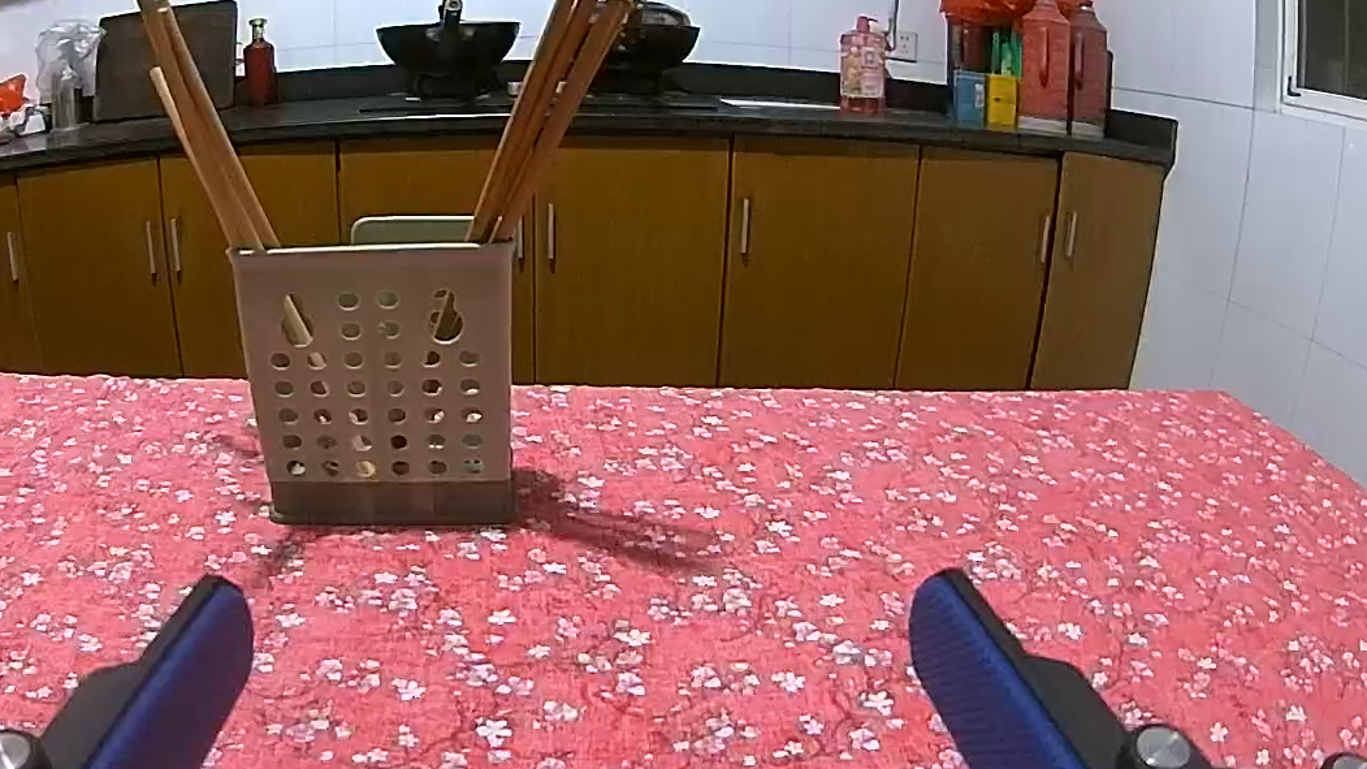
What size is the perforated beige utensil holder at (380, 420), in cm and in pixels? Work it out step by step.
Actual size ≈ 15.8 cm
Opposite edges: (372, 219), (376, 524)
Size in pixels = sqrt((376 - 372)^2 + (524 - 219)^2) = 305 px
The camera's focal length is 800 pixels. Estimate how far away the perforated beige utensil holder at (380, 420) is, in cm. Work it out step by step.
Depth = focal length * actual size / size in pixels = 800 * 15.8 / 305 = 41.4 cm
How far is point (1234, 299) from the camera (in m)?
1.392
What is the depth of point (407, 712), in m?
0.275
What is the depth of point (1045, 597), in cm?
33.1
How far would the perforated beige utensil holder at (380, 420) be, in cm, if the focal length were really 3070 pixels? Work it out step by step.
Depth = focal length * actual size / size in pixels = 3070 * 15.8 / 305 = 159.0 cm
